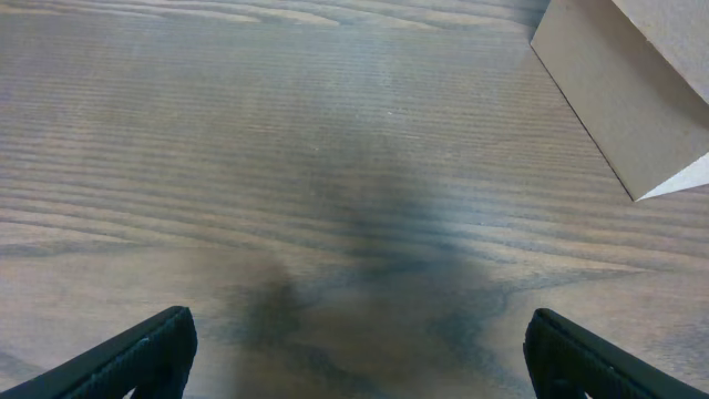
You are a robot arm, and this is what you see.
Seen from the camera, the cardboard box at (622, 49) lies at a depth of 18.8 centimetres.
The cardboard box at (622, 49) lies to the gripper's right.
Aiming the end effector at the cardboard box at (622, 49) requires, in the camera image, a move up.
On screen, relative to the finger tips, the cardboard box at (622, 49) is higher.
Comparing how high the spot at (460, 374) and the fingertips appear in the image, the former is lower.
